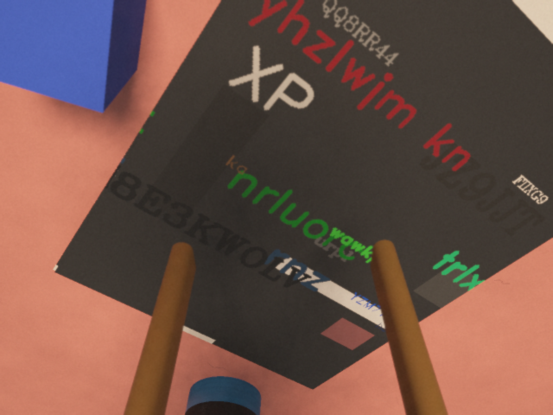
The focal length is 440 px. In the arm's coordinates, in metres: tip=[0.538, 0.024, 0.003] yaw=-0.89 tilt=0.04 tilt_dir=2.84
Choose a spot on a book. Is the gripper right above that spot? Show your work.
Book: at (332, 171)
Going straight down, the gripper lands at: (285, 180)
Error right in the image ≈ 0.016 m
Error up in the image ≈ 0.004 m
Image right, in the arm's axes = (cos(yaw), sin(yaw)) = (cos(-0.89), sin(-0.89)) = (0.629, -0.777)
Image up, in the arm's axes = (-sin(yaw), cos(yaw)) = (0.777, 0.629)
Move = error right × image right + error up × image up = 0.016 × (0.629, -0.777) + 0.004 × (0.777, 0.629) = (0.013, -0.010) m
New position = tip + move = (0.538, 0.024) + (0.013, -0.010) = (0.551, 0.014) m
Length of the move = √(0.013² + (-0.010)²) = 0.016 m
Lined up (within 0.02 m)? 0.016 < 0.02, so yes
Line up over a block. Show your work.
Block: at (71, 47)
Going straight down, the gripper lands at: (285, 180)
Error right in the image ≈ -0.052 m
Error up in the image ≈ 0.054 m
Image right, in the arm's axes = (cos(yaw), sin(yaw)) = (cos(-0.89), sin(-0.89)) = (0.629, -0.777)
Image up, in the arm's axes = (-sin(yaw), cos(yaw)) = (0.777, 0.629)
Move = error right × image right + error up × image up = -0.052 × (0.629, -0.777) + 0.054 × (0.777, 0.629) = (0.009, 0.074) m
New position = tip + move = (0.538, 0.024) + (0.009, 0.074) = (0.547, 0.098) m
Length of the move = √(0.009² + 0.074²) = 0.075 m
Lined up already (within 0.02 m)? 0.075 ≥ 0.02, so no
